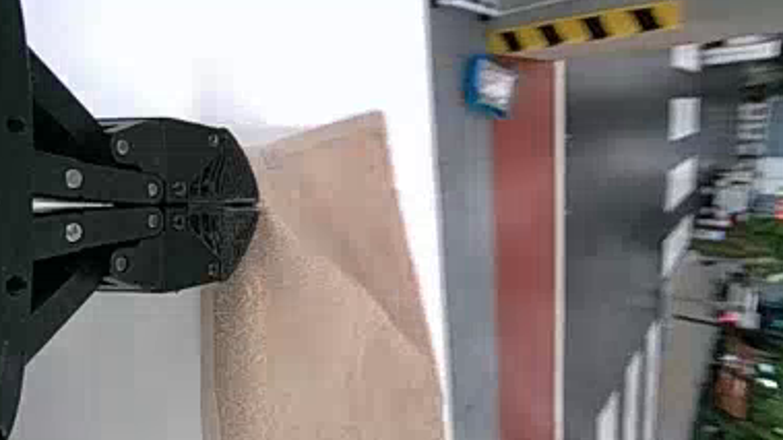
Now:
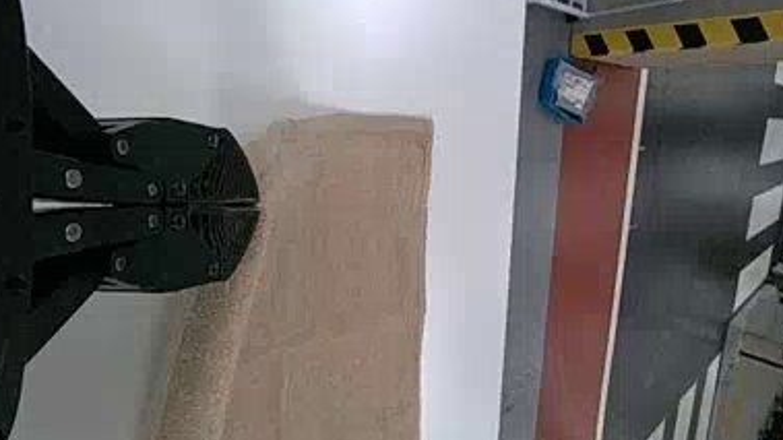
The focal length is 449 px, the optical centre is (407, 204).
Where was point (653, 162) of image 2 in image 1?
[579, 147]
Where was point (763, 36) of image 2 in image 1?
[657, 24]
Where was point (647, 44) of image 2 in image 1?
[557, 38]
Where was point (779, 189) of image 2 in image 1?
[688, 162]
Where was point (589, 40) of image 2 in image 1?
[504, 37]
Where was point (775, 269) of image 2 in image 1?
[694, 235]
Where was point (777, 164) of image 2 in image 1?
[684, 139]
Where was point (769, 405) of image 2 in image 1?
[705, 360]
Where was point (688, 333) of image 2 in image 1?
[627, 305]
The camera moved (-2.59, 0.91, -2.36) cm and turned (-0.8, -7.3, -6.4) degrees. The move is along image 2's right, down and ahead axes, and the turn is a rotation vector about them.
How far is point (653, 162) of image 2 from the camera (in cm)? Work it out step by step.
In image 1: (579, 147)
Lens distortion: small
Without the rotation = (579, 147) rotated by (0.8, 7.3, 6.4) degrees = (655, 161)
Parallax in x = 655 - 653 = 2 px, too small to triangulate
Depth by eye ≈ 303.9 cm
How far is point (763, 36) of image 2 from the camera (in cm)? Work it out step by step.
In image 1: (657, 24)
Lens distortion: small
Without the rotation = (657, 24) rotated by (0.8, 7.3, 6.4) degrees = (761, 35)
Parallax in x = 761 - 763 = -2 px, too small to triangulate
Depth by eye ≈ 155.8 cm
